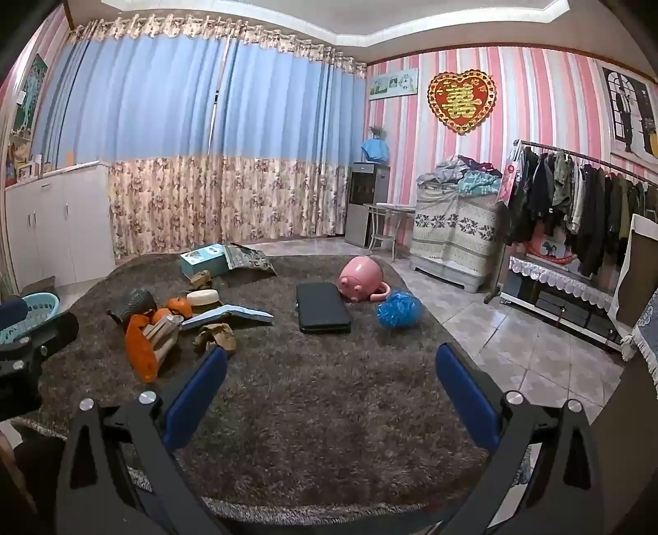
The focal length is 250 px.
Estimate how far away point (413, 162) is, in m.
2.62
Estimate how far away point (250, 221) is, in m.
2.62
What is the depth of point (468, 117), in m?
1.97
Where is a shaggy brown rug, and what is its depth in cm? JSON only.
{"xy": [320, 428], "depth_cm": 21.3}
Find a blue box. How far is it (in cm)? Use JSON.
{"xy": [211, 257], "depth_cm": 50.9}
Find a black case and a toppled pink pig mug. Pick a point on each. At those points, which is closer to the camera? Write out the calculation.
Black case: at (320, 307), depth: about 42.2 cm
Toppled pink pig mug: at (362, 277), depth: about 47.3 cm
Compare the depths: 42.2 < 47.3
Closer: black case
